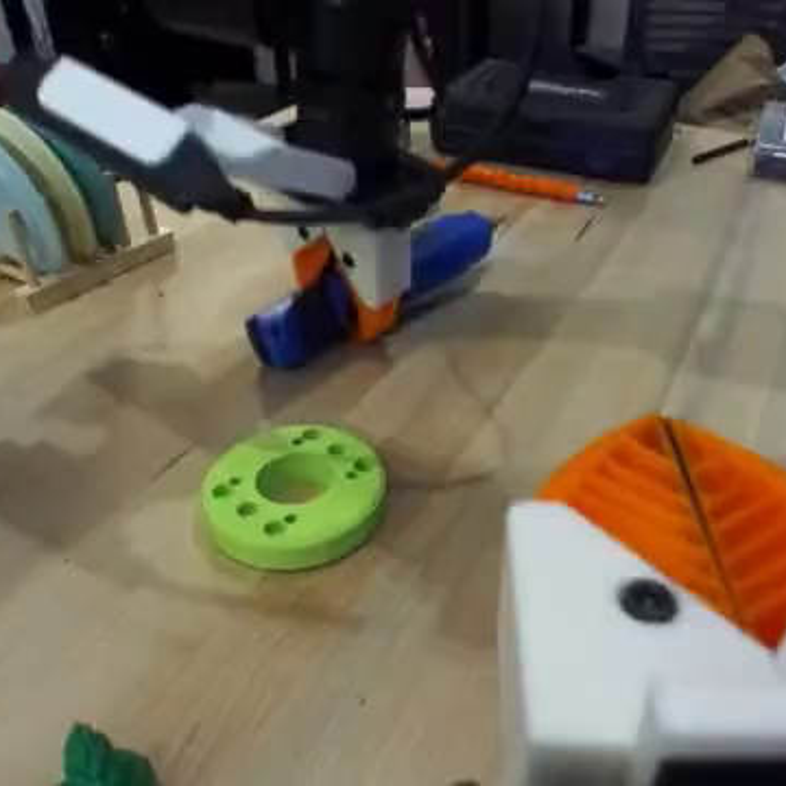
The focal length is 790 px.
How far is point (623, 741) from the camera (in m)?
0.10
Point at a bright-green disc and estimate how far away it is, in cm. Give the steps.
Location: (293, 487)
Endpoints: (201, 497), (383, 497)
Size in the image = 383 - 201 = 182 px
Actual size ~ 8.6 cm
Distance = focal length * actual size / size in the image = 790 * 8.6 / 182 = 37.3 cm
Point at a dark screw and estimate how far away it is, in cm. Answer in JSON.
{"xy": [647, 599], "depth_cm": 11.8}
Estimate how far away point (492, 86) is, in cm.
83.1
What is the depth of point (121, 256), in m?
0.60
